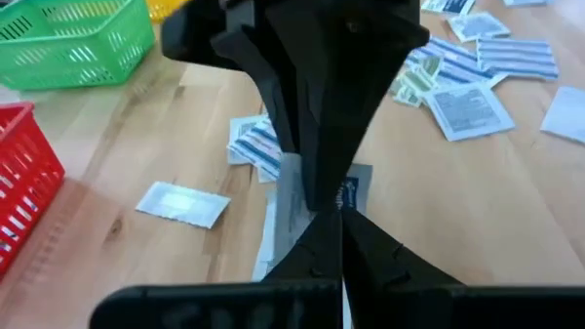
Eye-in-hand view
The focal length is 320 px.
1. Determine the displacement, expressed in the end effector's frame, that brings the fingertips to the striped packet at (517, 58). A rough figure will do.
It's 0.16 metres to the right, 0.05 metres up and 0.18 metres forward in the gripper's frame.
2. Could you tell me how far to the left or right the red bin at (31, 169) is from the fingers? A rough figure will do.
Probably 0.19 metres to the left.
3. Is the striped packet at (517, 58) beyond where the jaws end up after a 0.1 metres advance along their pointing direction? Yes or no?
yes
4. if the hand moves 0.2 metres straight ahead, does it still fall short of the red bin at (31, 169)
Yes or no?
no
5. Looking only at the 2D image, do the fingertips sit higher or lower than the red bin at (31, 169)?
In the 2D image, the fingertips appear lower than the red bin at (31, 169).
